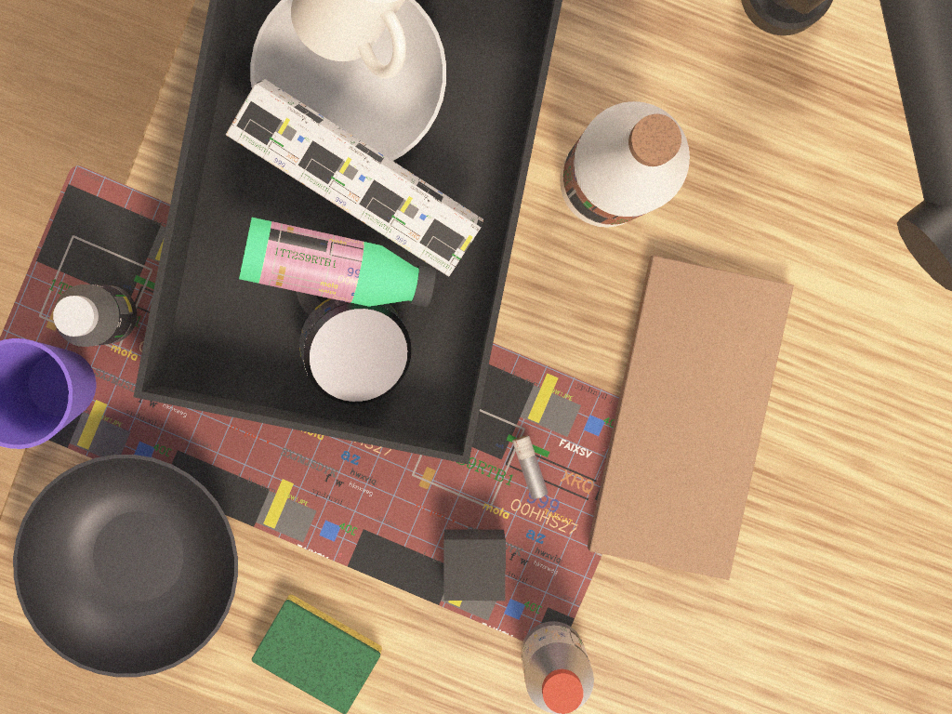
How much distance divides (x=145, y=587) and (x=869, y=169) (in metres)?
0.679

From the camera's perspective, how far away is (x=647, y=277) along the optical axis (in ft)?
3.770

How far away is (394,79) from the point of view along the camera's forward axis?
114.9 cm

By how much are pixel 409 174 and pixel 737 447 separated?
0.340 meters

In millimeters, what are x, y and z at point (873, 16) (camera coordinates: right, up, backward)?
(321, 275, -1157)

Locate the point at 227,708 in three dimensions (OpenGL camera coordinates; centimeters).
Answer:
(-35.3, -50.0, -203.6)

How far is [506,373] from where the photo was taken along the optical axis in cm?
116.6

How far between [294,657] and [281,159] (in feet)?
1.298

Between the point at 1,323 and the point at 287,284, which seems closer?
the point at 287,284

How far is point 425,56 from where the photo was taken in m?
1.135

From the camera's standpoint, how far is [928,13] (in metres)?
0.770

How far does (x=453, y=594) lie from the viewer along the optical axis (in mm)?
1124

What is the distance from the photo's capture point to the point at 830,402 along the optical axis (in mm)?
1170

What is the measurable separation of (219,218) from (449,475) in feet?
0.916

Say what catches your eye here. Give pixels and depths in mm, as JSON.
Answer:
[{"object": "battery", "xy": [530, 467], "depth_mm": 1155}, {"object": "mug", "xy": [350, 31], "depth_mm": 1048}]

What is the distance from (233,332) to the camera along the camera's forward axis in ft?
3.806

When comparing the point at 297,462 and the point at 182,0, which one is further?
the point at 182,0

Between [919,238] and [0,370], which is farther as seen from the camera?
[0,370]
